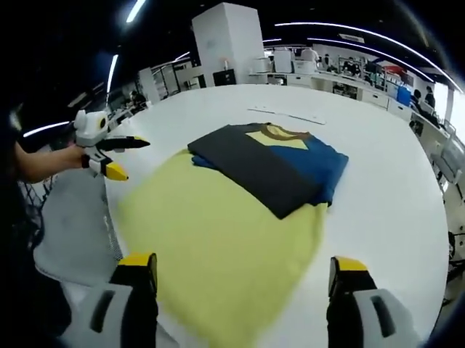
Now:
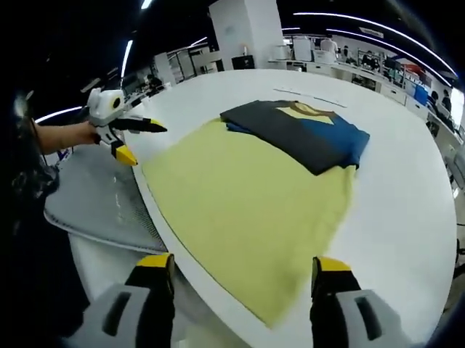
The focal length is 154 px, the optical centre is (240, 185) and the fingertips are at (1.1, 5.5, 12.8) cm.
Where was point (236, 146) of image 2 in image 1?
[201, 185]
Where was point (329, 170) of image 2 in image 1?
[297, 210]
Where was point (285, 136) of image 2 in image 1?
[250, 171]
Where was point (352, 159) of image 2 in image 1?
[325, 195]
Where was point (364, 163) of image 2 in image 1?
[340, 195]
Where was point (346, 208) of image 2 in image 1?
[313, 255]
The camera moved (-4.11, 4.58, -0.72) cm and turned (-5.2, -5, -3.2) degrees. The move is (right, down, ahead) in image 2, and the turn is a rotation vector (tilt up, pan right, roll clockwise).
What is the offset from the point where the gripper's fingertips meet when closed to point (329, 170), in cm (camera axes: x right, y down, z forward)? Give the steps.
Same point in image 1: (297, 210)
Lens distortion: too large to triangulate
Depth ≈ 20.9 cm
Right of the camera ≈ 13.9 cm
Down from the camera ≈ -2.4 cm
From the fingertips = (right, down, depth) − fingertips = (13.9, -2.4, 20.9) − (1.1, 5.5, 12.8) = (12.8, -7.9, 8.1) cm
Between the fingers? no
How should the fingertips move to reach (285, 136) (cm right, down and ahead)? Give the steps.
Same point in image 1: (250, 171)
Lens distortion: too large to triangulate
Depth ≈ 27.6 cm
Right of the camera ≈ 8.7 cm
Down from the camera ≈ -9.4 cm
From the fingertips = (right, down, depth) − fingertips = (8.7, -9.4, 27.6) − (1.1, 5.5, 12.8) = (7.6, -14.9, 14.8) cm
Between the fingers? no
